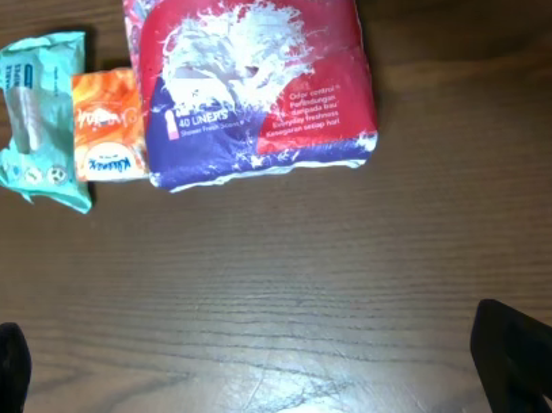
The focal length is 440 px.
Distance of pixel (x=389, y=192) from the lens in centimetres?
The camera sees pixel (x=389, y=192) at a depth of 27.9 centimeters.
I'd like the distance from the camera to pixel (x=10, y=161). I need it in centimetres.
In camera coordinates, pixel (x=10, y=161) has a depth of 28.2 centimeters.
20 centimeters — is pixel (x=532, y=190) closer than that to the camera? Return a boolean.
False
